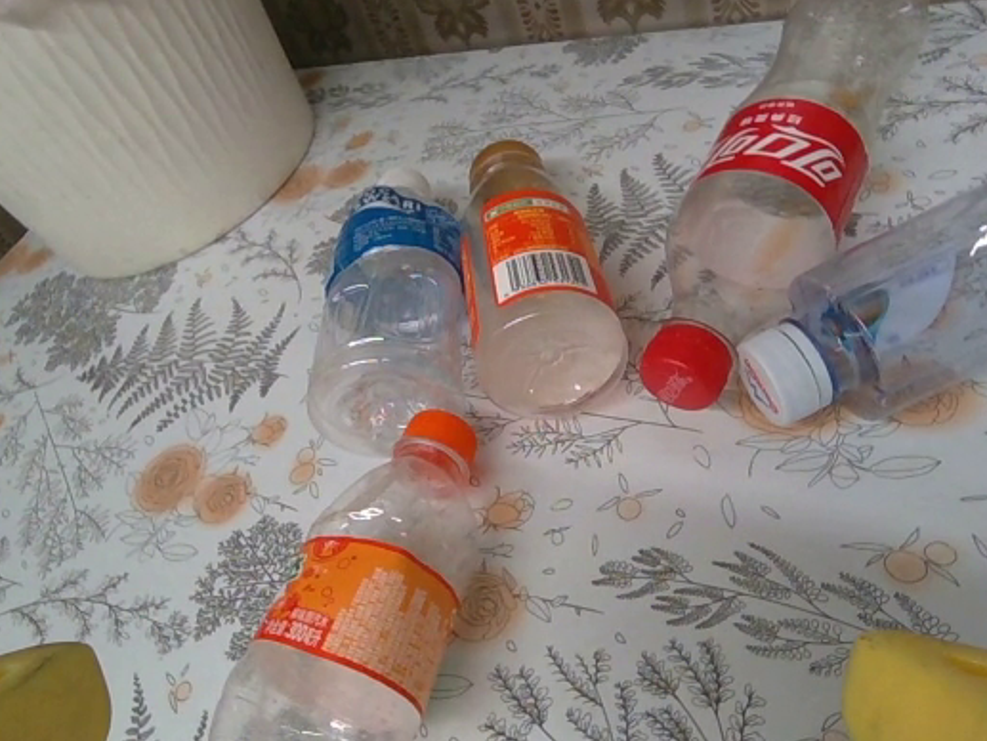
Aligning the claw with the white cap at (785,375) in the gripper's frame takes 0.104 metres right and 0.026 metres down.
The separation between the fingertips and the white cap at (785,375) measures 0.185 metres.
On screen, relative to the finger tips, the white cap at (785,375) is higher.
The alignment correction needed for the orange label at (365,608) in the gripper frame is 0.031 metres left and 0.085 metres down.
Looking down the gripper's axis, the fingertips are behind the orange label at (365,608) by 0.109 metres.
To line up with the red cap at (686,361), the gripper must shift right.
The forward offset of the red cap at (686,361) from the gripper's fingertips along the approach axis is 0.163 metres.
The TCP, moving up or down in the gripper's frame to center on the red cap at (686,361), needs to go 0.027 metres down.
